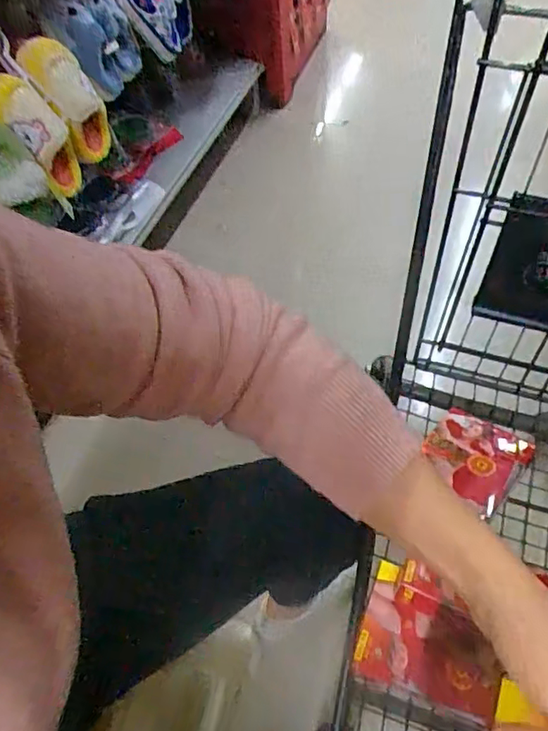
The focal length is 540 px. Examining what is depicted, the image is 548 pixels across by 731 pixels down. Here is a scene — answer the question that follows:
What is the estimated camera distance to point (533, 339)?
0.679m

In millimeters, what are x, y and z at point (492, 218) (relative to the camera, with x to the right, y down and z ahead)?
(243, -164, 608)

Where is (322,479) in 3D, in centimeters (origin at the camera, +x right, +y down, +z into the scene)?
(3.2, 7.5, 35.5)

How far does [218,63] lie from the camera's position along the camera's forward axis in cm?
159.3

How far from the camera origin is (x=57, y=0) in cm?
101.4

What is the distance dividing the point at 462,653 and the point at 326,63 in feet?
8.096

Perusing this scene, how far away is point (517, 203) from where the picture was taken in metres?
0.588

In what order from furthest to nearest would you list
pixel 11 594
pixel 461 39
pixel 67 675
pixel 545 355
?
pixel 545 355
pixel 461 39
pixel 67 675
pixel 11 594

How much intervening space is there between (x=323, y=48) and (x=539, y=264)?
213.4cm

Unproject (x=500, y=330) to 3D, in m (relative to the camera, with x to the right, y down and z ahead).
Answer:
(0.288, -0.044, 0.693)

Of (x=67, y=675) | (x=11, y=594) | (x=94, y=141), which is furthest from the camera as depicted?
(x=94, y=141)

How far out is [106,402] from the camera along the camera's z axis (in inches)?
11.30

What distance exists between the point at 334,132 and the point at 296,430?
210.9 centimetres

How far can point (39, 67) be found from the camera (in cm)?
90.4

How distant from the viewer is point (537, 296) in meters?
0.652

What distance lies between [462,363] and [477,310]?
0.353 feet

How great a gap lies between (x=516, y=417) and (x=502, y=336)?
152 mm

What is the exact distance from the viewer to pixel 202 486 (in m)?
0.629

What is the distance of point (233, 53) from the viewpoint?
1.567 m

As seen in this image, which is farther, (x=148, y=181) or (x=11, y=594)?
(x=148, y=181)

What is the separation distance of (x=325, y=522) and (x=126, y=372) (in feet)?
1.389

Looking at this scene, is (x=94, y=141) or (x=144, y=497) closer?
(x=144, y=497)

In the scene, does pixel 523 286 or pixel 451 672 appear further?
pixel 523 286
